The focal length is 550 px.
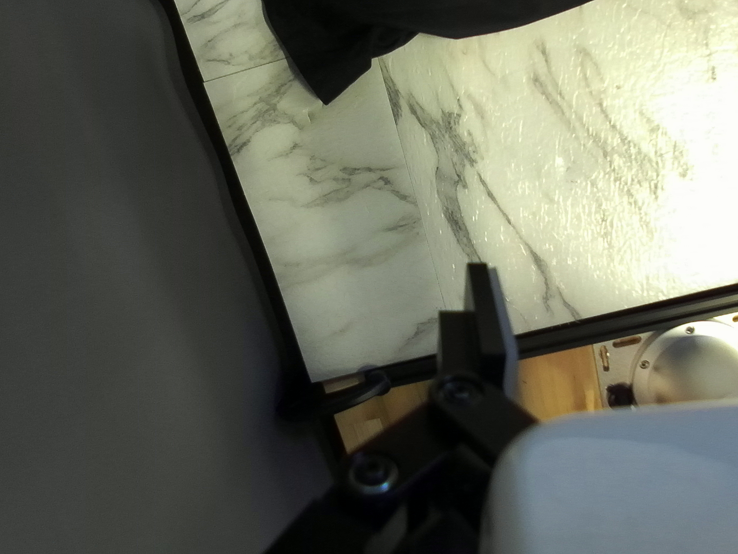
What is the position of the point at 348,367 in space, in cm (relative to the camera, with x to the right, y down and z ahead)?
(-2.0, 9.4, 58.8)

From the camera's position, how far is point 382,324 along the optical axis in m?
0.569

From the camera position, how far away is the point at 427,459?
9.8 cm

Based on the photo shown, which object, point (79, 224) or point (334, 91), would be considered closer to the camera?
point (79, 224)

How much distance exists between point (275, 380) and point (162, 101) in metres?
0.274

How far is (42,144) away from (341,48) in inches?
9.30

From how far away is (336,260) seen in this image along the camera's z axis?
21.80 inches

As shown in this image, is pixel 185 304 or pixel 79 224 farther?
pixel 185 304

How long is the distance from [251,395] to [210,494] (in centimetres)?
10.5

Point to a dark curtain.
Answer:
[58, 256]

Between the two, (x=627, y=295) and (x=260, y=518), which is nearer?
(x=260, y=518)

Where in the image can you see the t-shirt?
[457,13]

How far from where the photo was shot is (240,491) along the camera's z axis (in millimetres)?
476

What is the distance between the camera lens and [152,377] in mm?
398

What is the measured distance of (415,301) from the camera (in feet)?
1.832

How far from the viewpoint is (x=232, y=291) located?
52.2 centimetres

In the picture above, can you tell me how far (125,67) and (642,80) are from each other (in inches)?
16.45

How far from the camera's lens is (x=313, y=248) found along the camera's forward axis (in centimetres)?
55.2

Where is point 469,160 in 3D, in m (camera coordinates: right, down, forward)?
(0.092, -0.106, 0.510)
